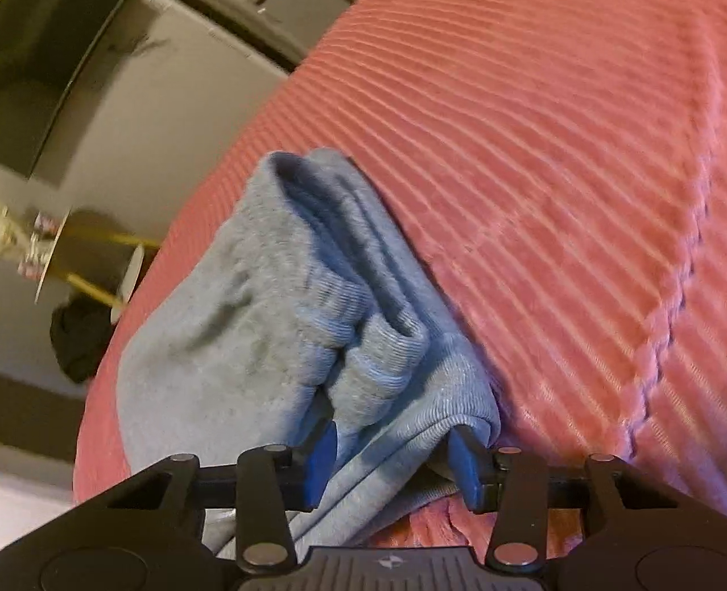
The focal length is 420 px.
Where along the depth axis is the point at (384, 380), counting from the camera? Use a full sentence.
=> The range from the camera to the point at (384, 380) is 139 mm.
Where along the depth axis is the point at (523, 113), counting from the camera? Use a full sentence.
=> The range from the camera to the point at (523, 113) is 213 mm.
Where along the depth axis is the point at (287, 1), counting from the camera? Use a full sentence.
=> The range from the camera to the point at (287, 1) is 1061 mm.
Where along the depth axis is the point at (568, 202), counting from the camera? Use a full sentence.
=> The range from the camera to the point at (568, 202) is 178 mm.
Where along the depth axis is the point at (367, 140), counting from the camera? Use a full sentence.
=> The range from the camera to the point at (367, 140) is 308 mm.
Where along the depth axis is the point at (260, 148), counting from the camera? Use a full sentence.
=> The range from the camera to the point at (260, 148) is 459 mm.
